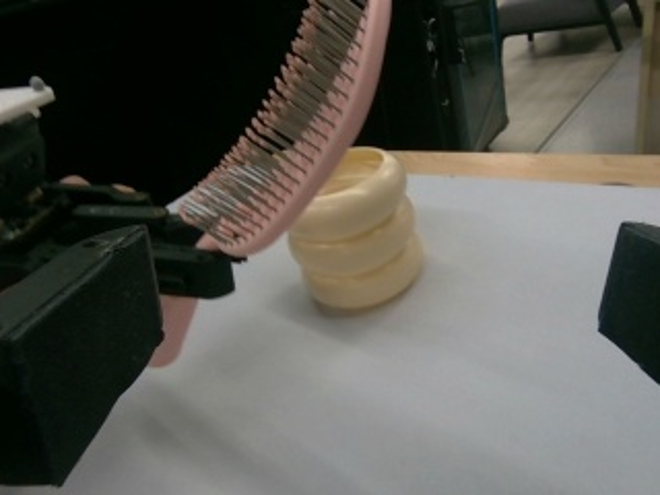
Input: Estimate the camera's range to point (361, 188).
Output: It's roughly 0.305 meters from the lens.
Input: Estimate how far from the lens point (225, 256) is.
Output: Estimated at 0.202 meters.
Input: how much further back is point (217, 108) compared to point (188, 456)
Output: Point (217, 108) is 1.102 meters farther back.
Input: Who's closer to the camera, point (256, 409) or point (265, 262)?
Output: The nearer one is point (256, 409).
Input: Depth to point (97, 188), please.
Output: About 0.244 meters.
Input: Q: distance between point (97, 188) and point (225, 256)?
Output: Close to 0.096 meters.
